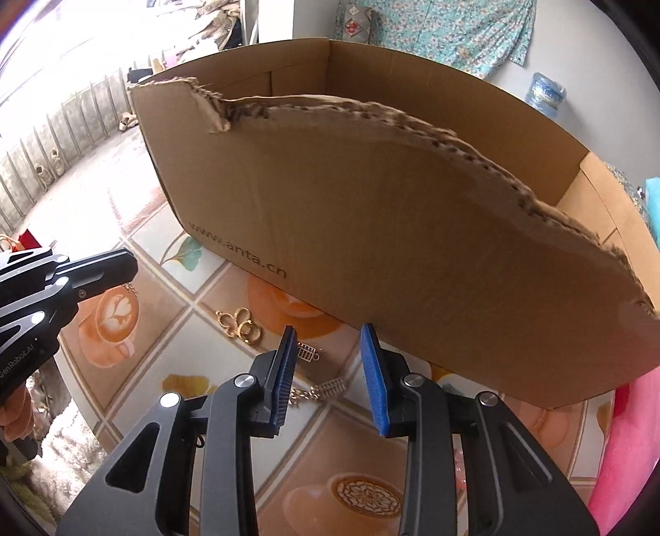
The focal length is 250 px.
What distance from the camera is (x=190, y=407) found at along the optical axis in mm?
69

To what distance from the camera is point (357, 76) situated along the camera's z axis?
21.1 centimetres

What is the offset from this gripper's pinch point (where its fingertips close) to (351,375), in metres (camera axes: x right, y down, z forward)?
(0.012, 0.020, 0.003)

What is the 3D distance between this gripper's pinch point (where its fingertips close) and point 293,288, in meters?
0.036

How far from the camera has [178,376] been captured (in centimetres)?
12.0

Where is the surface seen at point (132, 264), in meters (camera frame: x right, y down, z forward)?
(-0.114, -0.005, 0.116)

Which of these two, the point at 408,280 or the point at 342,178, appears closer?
the point at 342,178

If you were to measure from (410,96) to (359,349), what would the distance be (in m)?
0.245

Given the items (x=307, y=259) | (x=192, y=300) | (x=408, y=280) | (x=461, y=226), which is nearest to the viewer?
(x=461, y=226)

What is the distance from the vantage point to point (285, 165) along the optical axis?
7.6 centimetres

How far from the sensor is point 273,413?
0.070 meters

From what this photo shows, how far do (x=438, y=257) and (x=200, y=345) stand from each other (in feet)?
0.440

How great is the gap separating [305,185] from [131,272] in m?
0.117

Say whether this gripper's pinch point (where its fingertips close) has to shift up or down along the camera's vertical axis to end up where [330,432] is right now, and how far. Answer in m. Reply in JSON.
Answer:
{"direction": "down", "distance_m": 0.047}

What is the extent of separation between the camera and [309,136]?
0.064 m

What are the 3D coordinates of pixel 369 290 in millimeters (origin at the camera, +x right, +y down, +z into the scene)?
(18, 8, 108)

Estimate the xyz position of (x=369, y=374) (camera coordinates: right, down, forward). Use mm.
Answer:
(17, 41, 94)

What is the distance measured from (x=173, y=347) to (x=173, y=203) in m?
0.091

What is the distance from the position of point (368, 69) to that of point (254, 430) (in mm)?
302

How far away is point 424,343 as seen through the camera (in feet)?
0.395

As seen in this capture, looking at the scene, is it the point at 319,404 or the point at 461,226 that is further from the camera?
the point at 319,404

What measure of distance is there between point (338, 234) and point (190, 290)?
0.381ft

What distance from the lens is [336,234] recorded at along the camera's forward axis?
91 millimetres

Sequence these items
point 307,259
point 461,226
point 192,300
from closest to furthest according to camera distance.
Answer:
1. point 461,226
2. point 307,259
3. point 192,300

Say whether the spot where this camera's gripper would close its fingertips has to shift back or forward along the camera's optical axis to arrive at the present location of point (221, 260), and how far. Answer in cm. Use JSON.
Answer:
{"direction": "forward", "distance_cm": 3.7}

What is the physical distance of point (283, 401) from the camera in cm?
8.0

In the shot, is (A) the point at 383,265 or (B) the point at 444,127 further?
(B) the point at 444,127
